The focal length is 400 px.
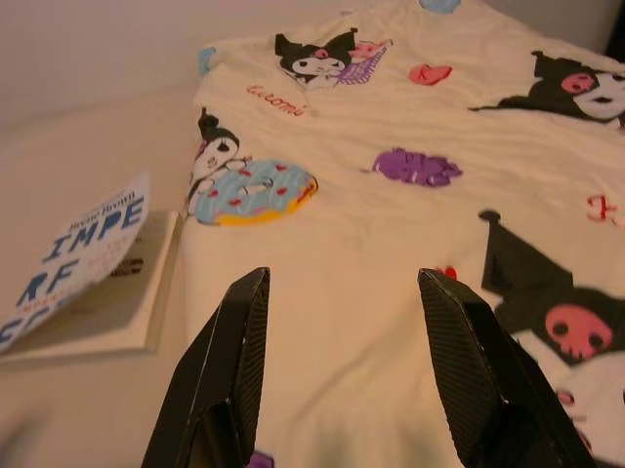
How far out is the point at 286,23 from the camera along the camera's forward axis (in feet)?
2.94

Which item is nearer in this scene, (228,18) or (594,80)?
(594,80)

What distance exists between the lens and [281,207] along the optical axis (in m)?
0.42

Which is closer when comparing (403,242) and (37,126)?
(403,242)

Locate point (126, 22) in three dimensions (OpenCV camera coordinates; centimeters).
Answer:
(-39.0, -43.7, 82.1)

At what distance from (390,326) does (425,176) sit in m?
0.22

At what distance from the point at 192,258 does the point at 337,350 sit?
0.17 m

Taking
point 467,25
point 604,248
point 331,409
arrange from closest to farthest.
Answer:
point 331,409, point 604,248, point 467,25

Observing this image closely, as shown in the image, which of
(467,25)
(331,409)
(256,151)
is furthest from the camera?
(467,25)

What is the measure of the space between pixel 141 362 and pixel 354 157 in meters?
0.34

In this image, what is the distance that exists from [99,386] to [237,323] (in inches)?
12.14

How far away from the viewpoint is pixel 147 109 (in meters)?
0.80

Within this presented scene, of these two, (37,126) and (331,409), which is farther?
(37,126)

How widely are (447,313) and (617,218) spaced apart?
36.2cm

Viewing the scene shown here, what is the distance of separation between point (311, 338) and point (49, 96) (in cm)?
90.8

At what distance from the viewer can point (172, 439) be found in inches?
2.37

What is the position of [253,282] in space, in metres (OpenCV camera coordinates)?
(-0.014, 0.012, 0.096)

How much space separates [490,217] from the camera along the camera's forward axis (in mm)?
368

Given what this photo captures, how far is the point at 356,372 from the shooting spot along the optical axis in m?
0.28

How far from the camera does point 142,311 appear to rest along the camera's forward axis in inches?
14.25

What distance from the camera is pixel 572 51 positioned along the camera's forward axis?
0.62 meters

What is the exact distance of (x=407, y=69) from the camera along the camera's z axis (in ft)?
2.32

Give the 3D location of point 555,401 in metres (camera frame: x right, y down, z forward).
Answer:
(0.041, 0.029, 0.067)
